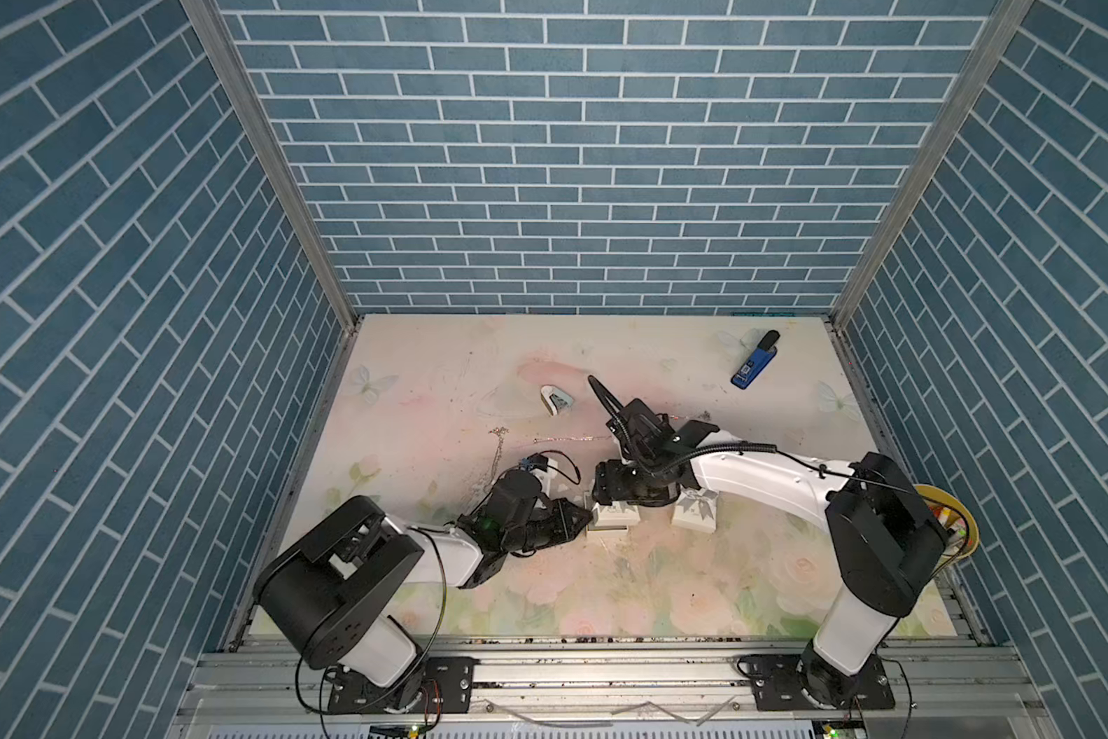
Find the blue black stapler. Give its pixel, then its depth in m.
(765, 349), 1.121 m
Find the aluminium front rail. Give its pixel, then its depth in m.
(955, 684), 0.774 m
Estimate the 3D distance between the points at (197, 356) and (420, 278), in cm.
50.5
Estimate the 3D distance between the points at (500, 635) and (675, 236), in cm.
83.1
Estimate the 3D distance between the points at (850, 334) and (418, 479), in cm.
105.1
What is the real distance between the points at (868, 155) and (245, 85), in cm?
109.8
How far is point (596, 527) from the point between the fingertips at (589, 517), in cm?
2.4
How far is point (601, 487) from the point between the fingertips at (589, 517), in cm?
10.8
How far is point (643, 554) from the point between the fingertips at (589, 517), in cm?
11.1
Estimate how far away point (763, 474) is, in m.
0.561
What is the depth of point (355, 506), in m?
0.506
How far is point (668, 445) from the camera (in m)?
0.665
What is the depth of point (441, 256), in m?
1.139
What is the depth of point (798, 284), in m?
1.210
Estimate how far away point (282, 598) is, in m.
0.452
